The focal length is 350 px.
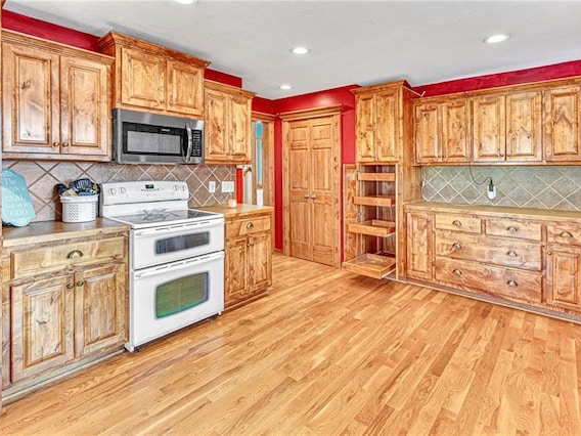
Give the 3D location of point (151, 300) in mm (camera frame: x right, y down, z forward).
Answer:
(-1017, 605, 2622)

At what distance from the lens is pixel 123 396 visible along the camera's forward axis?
2074 millimetres

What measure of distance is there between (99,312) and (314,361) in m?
1.49

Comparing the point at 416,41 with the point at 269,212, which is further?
the point at 269,212

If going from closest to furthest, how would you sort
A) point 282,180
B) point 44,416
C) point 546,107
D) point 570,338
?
point 44,416
point 570,338
point 546,107
point 282,180

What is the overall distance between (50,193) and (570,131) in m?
4.47

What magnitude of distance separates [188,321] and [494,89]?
3693mm

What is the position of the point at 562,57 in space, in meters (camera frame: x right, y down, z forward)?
(2.56, -1.51, 3.29)

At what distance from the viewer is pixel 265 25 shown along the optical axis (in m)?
2.64

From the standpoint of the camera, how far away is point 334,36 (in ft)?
9.37

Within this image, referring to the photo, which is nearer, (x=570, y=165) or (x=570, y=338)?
(x=570, y=338)

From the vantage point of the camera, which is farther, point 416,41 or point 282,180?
point 282,180

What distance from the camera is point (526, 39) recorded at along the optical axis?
9.44 ft

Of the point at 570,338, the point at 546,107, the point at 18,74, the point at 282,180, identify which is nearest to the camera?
the point at 18,74

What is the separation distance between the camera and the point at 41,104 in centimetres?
240

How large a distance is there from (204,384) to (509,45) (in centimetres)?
358

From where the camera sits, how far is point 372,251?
482 cm

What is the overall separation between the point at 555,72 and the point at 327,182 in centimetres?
272

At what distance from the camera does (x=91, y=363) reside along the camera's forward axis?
2.40m

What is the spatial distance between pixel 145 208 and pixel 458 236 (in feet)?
10.2

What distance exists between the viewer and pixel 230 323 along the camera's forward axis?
307cm

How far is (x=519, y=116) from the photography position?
349cm

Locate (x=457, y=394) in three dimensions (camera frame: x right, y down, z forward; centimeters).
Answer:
(98, 104, 206)
